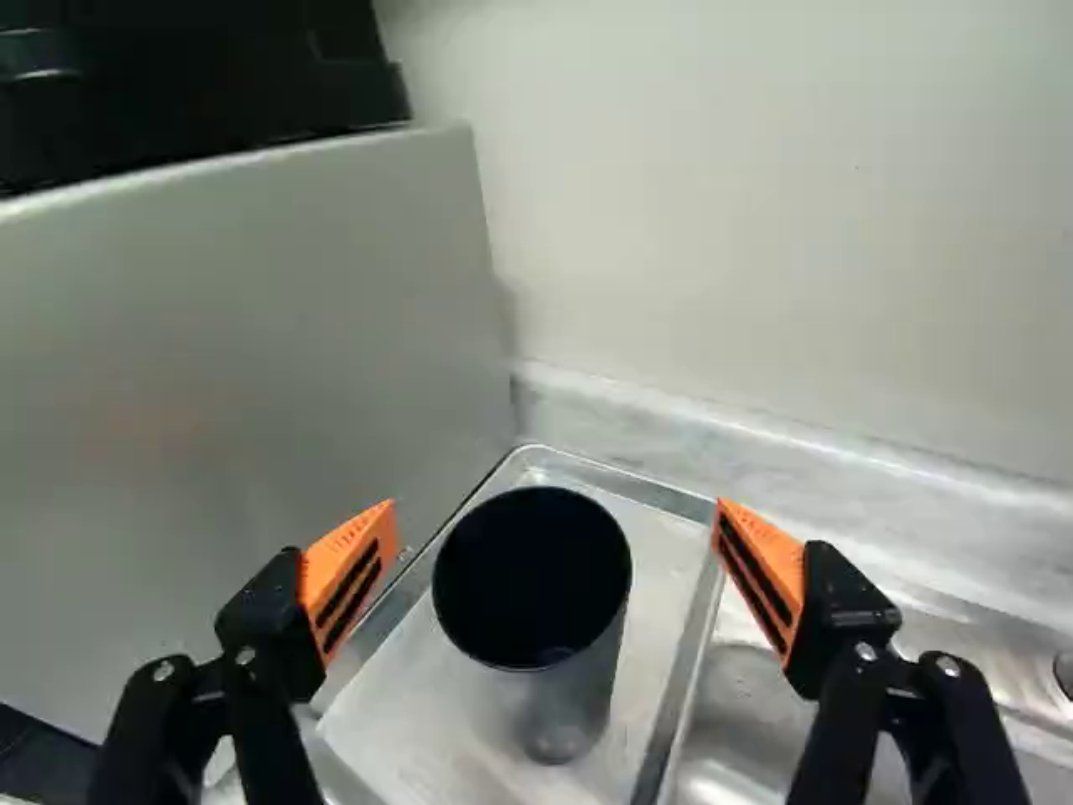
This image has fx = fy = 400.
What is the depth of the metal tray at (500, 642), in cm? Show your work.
Physical size ~ 23.8 cm
Edge pixels: (378, 604), (685, 700)
Apparent size = sqrt((685 - 378)**2 + (700 - 604)**2) = 322 px
Depth = focal length * physical size / apparent size = 400 * 23.8 / 322 = 29.6 cm
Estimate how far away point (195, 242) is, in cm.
16.4
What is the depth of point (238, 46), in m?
0.18
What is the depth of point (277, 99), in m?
0.20
